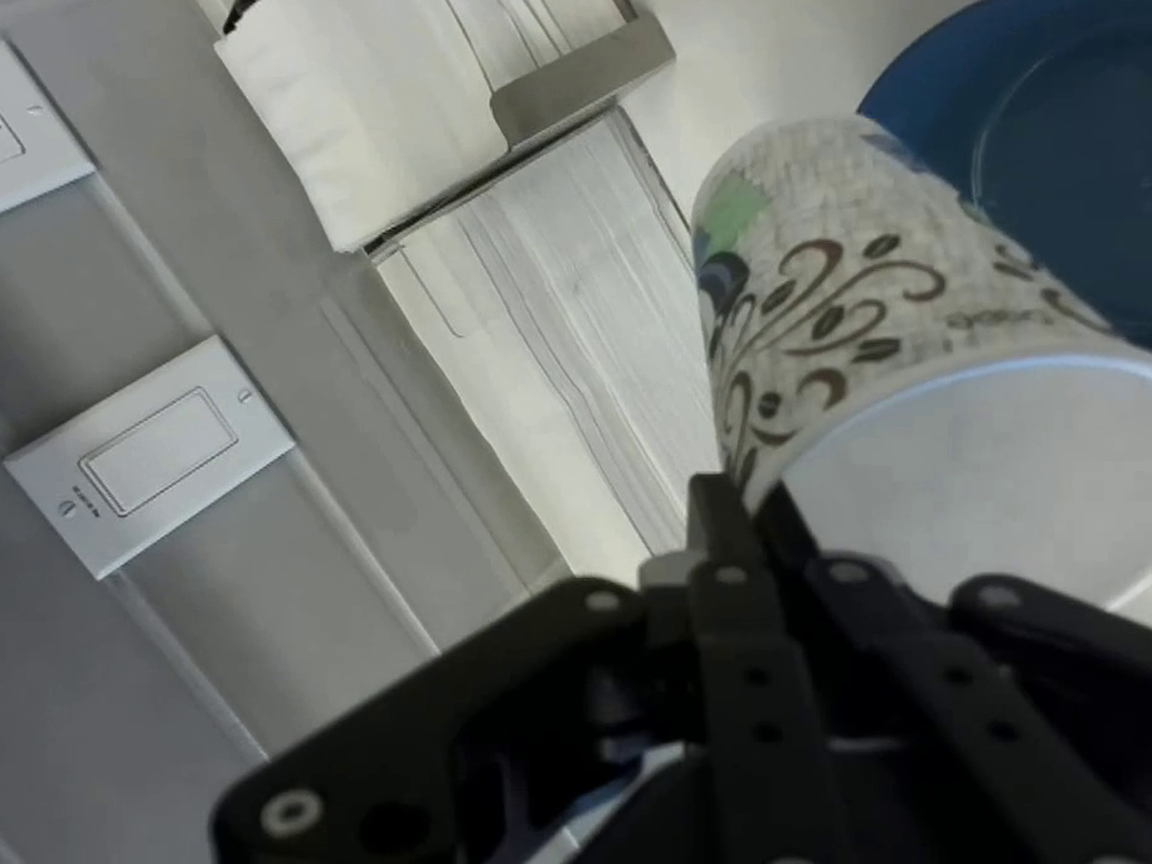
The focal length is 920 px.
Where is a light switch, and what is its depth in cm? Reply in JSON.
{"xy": [170, 443], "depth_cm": 47.0}
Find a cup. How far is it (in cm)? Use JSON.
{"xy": [981, 440], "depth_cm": 19.0}
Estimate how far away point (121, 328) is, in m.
0.473
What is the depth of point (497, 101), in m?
0.396
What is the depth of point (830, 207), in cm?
18.6
